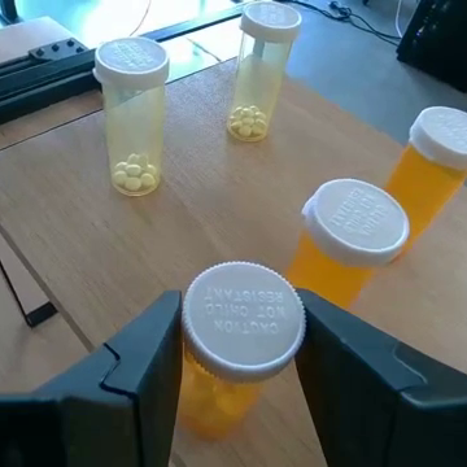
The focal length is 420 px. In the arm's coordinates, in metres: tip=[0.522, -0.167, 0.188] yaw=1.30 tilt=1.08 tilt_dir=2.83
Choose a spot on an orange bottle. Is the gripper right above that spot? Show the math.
Orange bottle: pixel (232, 344)
Going straight down, the gripper lands at: (243, 304)
Gap right in the image ~ -0.006 m
Gap up in the image ~ -0.019 m
Image right, in the arm's axes = (cos(yaw), sin(yaw)) = (cos(1.30), sin(1.30)) = (0.267, 0.964)
Image up, in the arm's axes = (-sin(yaw), cos(yaw)) = (-0.964, 0.267)
Move = gap right * image right + gap up * image up = -0.006 * (0.267, 0.964) + (-0.019) * (-0.964, 0.267) = (0.017, -0.011) m
Goal = tip + move = (0.522, -0.167) + (0.017, -0.011) = (0.539, -0.178) m
Distance to move = sqrt(0.017**2 + (-0.011)**2) = 0.02025 m
Lined up (within 0.02 m)? 0.02025 >= 0.02, so no
